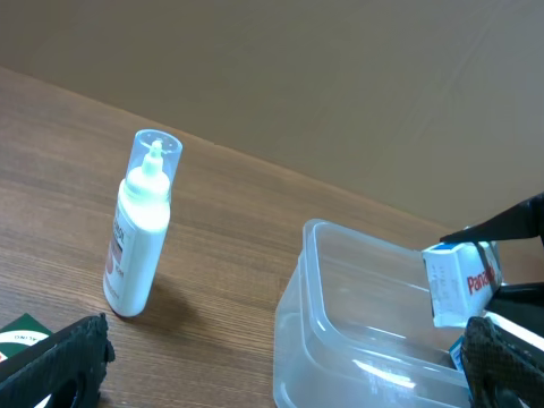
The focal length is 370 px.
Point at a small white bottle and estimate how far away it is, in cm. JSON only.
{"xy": [144, 192], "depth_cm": 23.7}
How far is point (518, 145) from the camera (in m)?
0.617
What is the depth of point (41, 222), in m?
0.323
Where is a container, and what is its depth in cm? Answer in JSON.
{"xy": [391, 357], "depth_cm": 21.7}
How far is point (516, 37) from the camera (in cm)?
52.6
